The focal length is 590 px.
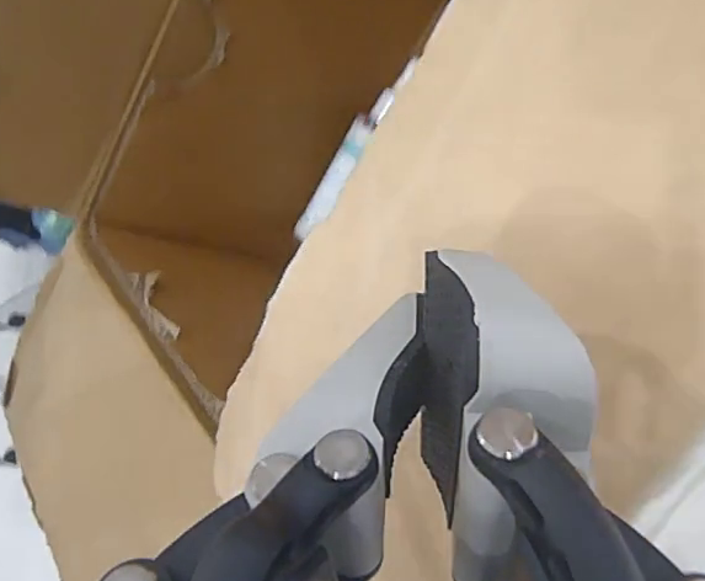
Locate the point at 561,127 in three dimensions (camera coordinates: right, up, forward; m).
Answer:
(0.051, 0.041, 0.145)

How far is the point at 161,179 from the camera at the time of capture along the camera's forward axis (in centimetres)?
35.3

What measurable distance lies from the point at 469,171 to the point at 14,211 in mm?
2167

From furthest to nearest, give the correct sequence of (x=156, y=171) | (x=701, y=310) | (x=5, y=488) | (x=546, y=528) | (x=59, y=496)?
(x=5, y=488), (x=156, y=171), (x=59, y=496), (x=701, y=310), (x=546, y=528)

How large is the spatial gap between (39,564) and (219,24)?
2170 mm

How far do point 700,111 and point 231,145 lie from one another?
290 millimetres

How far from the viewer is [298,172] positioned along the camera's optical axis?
40.4cm

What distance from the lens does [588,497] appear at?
7.5 cm

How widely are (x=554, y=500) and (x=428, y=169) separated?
0.378 feet

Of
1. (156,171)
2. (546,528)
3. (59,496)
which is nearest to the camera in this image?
(546,528)

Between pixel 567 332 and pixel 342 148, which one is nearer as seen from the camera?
pixel 567 332

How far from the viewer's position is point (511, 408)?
8.8 centimetres

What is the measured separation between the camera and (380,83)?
400 mm

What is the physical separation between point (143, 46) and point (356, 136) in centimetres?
13.0

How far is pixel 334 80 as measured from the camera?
379 millimetres

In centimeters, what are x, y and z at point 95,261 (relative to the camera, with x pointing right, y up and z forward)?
(-13.5, 1.3, 32.3)

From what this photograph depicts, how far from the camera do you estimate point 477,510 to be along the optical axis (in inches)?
3.34

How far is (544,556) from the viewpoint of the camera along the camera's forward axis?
0.237 ft

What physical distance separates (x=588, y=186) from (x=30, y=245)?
242.1 cm

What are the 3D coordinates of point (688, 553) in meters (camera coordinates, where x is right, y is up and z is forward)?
(0.156, -0.126, 0.257)

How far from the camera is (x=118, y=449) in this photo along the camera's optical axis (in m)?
0.27

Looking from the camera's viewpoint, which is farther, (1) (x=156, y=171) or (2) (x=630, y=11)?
(1) (x=156, y=171)

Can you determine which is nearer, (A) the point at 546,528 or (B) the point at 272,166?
(A) the point at 546,528
